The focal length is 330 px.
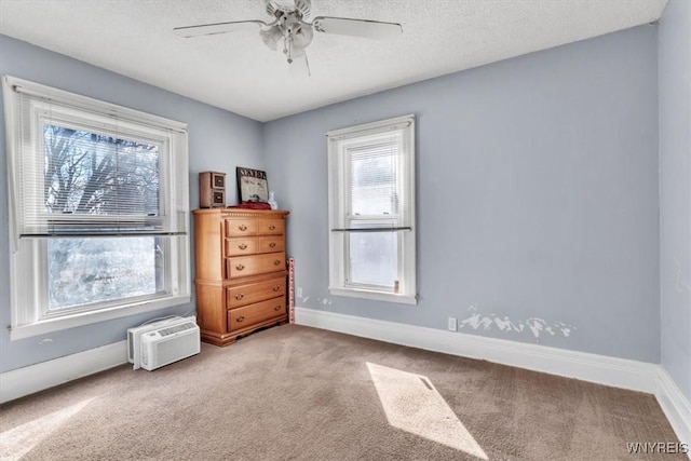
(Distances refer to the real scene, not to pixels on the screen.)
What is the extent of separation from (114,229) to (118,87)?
1.22 m

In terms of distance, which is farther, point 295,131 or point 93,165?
point 295,131

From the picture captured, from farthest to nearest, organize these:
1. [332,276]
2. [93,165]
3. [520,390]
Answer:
[332,276], [93,165], [520,390]

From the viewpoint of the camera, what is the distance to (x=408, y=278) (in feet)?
10.4

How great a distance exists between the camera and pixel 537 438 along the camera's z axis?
178 centimetres

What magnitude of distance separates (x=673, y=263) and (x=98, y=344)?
407cm

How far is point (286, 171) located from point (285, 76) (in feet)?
4.20

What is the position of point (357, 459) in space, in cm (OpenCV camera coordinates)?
(6, 112, 163)

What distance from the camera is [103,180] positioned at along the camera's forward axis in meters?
2.79

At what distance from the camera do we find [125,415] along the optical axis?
204 cm

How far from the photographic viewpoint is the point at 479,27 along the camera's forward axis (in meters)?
2.27

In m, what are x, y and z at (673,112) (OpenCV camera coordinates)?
(1.92, -0.69, 1.96)

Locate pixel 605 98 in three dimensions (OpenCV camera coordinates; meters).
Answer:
(1.84, -0.93, 2.36)

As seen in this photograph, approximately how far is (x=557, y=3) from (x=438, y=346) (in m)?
2.65

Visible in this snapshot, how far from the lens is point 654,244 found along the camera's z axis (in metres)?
2.23

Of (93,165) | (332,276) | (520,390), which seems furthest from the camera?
(332,276)

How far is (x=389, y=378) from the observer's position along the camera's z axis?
2496mm

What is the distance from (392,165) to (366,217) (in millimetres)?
596

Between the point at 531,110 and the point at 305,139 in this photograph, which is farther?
the point at 305,139

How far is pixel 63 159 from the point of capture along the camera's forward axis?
2.56m

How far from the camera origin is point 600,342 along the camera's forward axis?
2383 millimetres

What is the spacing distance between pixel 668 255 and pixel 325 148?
2.99m
